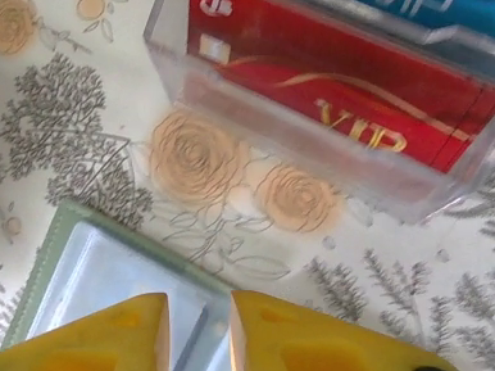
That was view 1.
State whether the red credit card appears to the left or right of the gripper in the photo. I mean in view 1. right
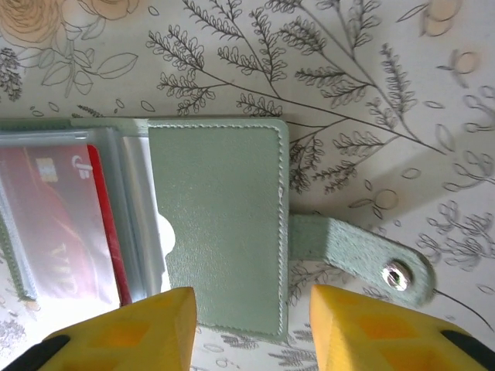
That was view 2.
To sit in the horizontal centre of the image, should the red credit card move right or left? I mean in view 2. right
